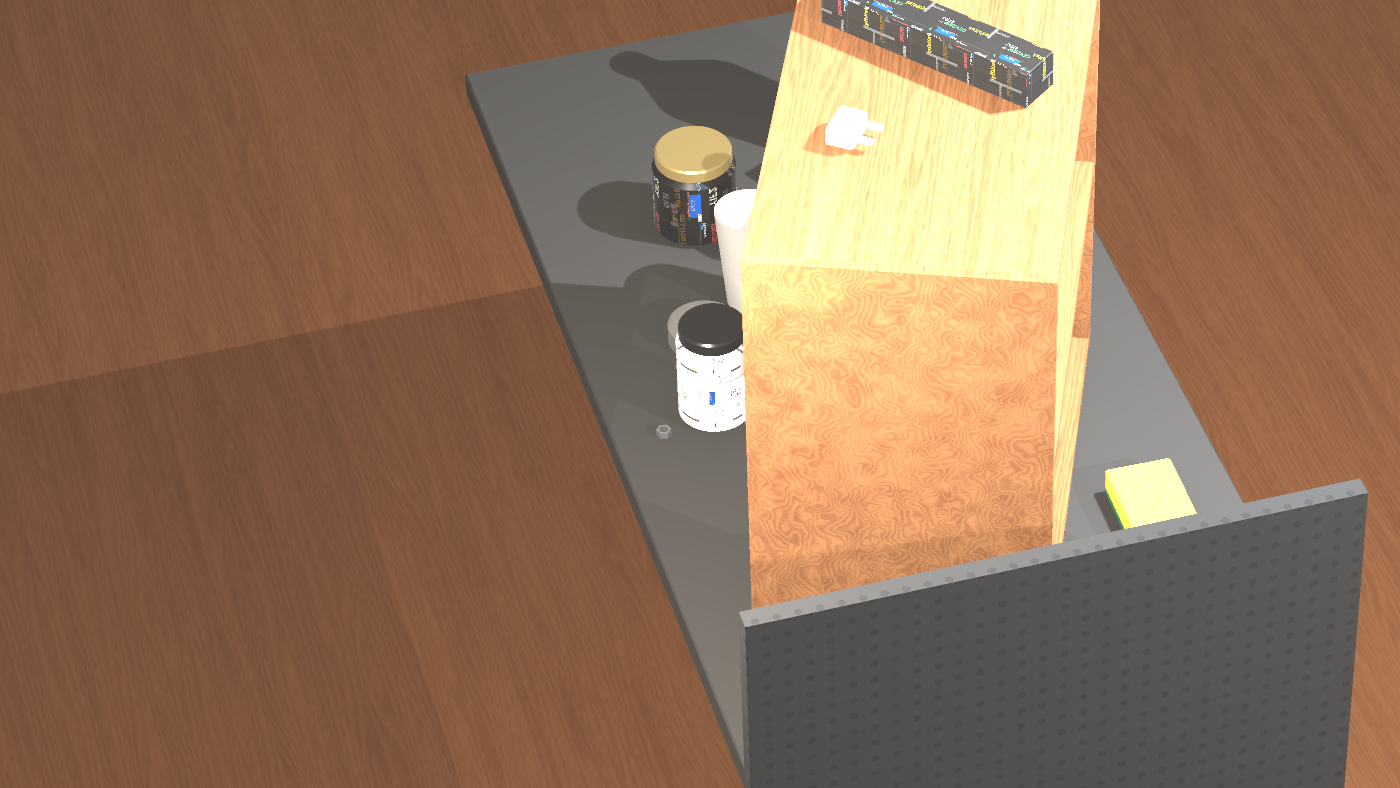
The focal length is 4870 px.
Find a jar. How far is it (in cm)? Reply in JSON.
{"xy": [711, 367], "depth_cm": 469.2}
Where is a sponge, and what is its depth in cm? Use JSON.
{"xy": [1147, 493], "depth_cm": 462.6}
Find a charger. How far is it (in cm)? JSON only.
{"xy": [850, 128], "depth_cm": 433.4}
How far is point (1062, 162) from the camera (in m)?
4.322
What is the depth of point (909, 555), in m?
4.431
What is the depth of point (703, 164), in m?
4.915
